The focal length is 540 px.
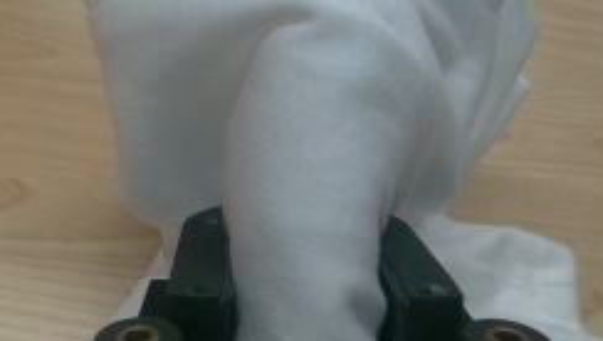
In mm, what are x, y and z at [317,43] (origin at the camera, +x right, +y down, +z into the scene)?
(2, -19, 84)

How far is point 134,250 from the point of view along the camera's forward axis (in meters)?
0.145

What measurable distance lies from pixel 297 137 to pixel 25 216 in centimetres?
10.5

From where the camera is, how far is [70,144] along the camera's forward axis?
0.167m

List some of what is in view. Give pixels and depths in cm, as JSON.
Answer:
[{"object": "white cloth", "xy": [317, 117], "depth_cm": 8.2}]

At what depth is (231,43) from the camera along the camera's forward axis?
8.8cm

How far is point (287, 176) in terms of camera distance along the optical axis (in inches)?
3.11

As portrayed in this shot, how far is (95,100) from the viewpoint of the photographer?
0.181 m

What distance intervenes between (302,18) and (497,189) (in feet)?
0.367

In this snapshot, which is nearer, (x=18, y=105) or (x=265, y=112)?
(x=265, y=112)

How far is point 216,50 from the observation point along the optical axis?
8.8cm

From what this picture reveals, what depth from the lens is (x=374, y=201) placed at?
0.273 feet

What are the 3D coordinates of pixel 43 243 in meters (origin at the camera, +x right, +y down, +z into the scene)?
(-0.072, 0.020, 0.143)

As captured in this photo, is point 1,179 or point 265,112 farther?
point 1,179

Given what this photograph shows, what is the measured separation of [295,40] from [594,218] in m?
0.130

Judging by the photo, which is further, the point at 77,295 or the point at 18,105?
the point at 18,105

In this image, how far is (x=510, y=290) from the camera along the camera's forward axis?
0.134 metres

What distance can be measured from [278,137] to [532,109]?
0.148m
